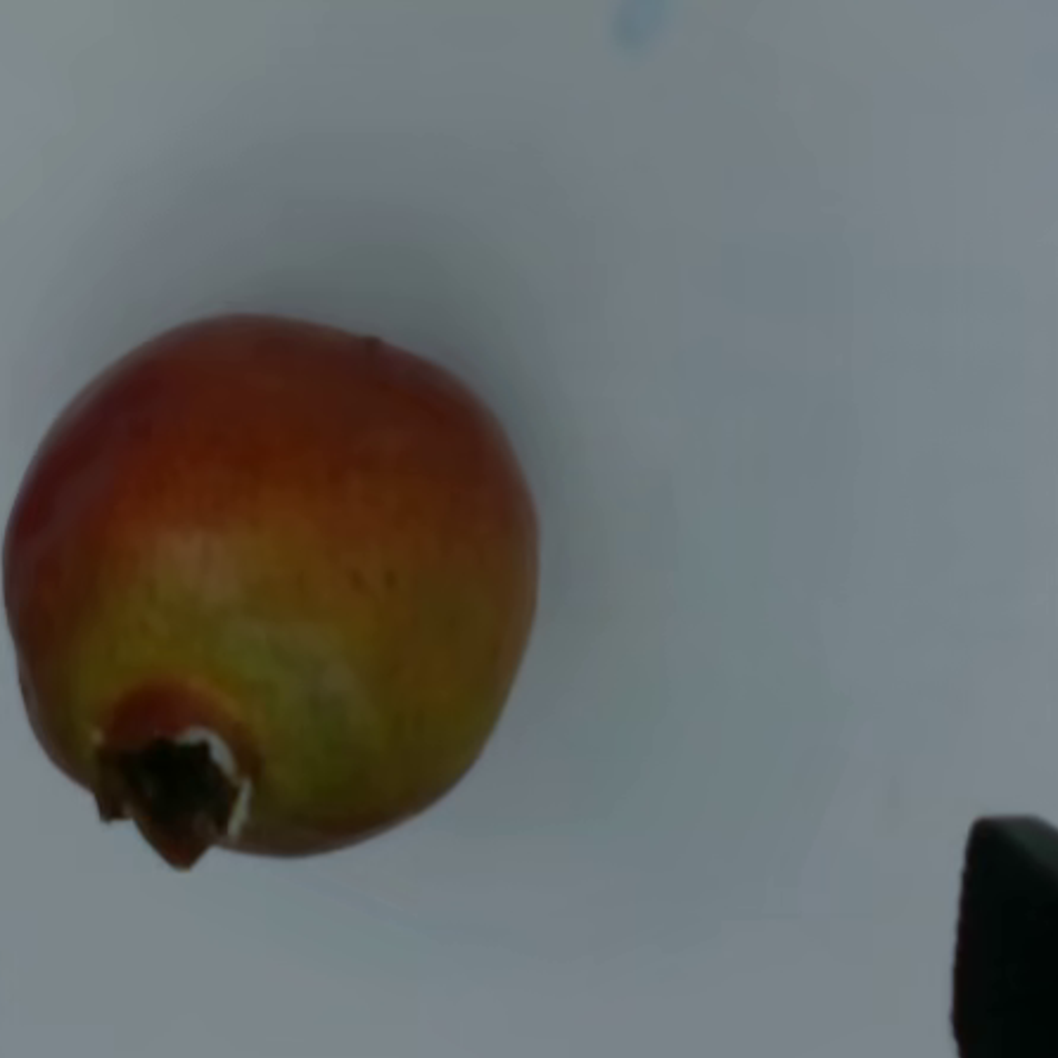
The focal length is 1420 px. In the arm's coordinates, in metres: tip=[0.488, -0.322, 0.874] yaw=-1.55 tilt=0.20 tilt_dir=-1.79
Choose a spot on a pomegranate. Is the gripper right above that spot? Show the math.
Pomegranate: at (273, 584)
Spot straight below the gripper: (346, 560)
Offset right in the image ≈ -0.009 m
Offset up in the image ≈ -0.002 m
Image right, in the arm's axes = (cos(yaw), sin(yaw)) = (cos(-1.55), sin(-1.55)) = (0.021, -1.000)
Image up, in the arm's axes = (-sin(yaw), cos(yaw)) = (1.000, 0.021)
Move = offset right * image right + offset up * image up = -0.009 * (0.021, -1.000) + (-0.002) * (1.000, 0.021) = (-0.002, 0.009) m
New position = tip + move = (0.488, -0.322) + (-0.002, 0.009) = (0.486, -0.313) m
Length of the move = sqrt((-0.002)^2 + 0.009^2) = 0.009 m
Lined up (within 0.02 m)? 0.009 < 0.02, so yes
